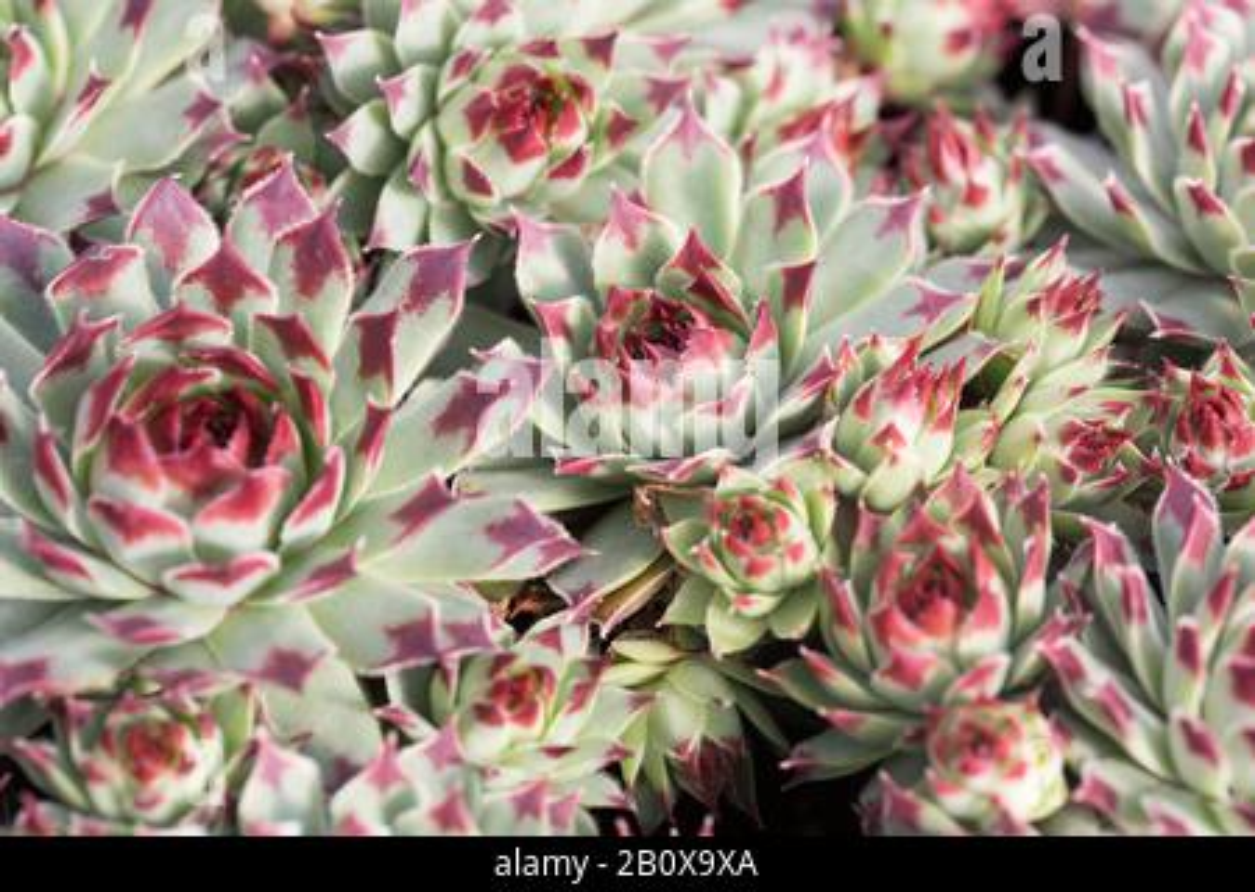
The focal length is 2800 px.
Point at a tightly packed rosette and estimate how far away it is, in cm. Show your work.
Pixel: (698, 327)
Edges: (542, 500), (843, 165)
Size in the image = sqrt((843 - 542)**2 + (500 - 165)**2) = 450 px
Physical size ~ 7.0 cm
Depth = focal length * physical size / size in the image = 2800 * 7.0 / 450 = 43.6 cm
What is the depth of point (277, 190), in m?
0.430
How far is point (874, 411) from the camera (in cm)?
41.9
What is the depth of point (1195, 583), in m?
0.404
